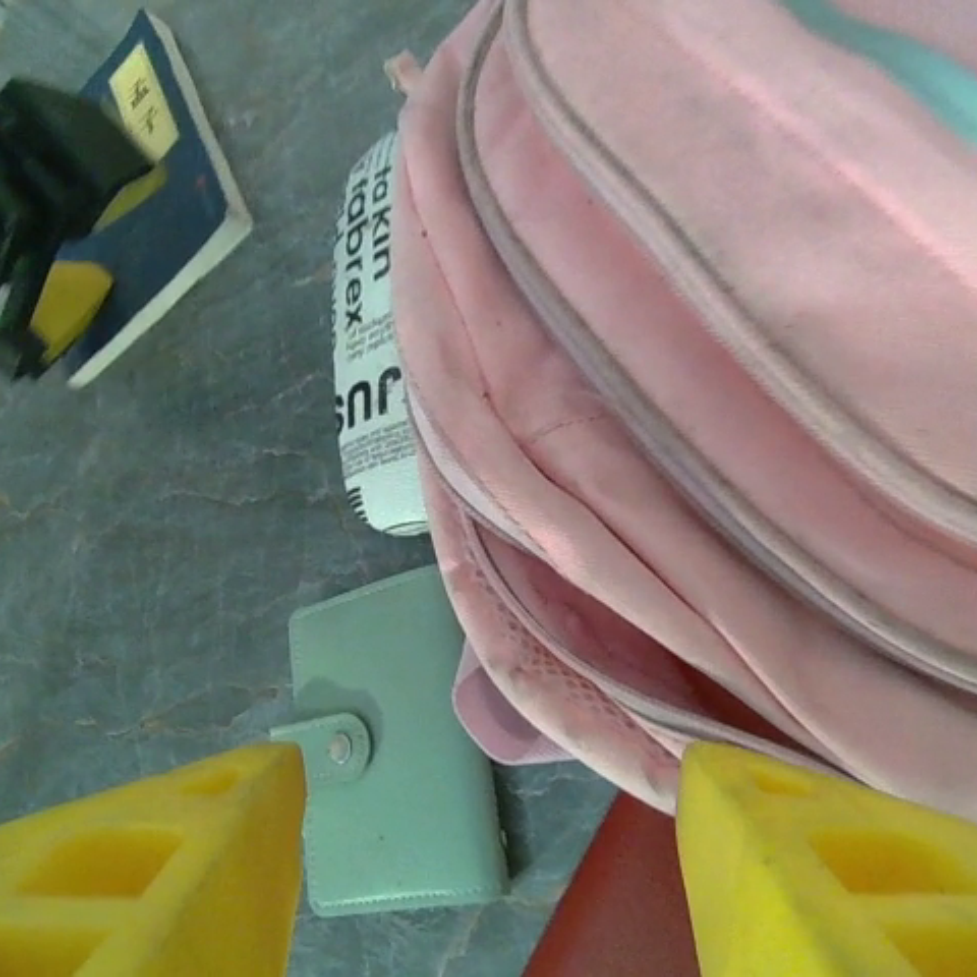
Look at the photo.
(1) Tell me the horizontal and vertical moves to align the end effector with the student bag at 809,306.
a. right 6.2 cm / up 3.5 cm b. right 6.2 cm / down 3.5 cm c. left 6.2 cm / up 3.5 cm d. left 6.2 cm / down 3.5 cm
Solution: a.
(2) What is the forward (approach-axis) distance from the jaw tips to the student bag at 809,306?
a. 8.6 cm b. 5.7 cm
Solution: a.
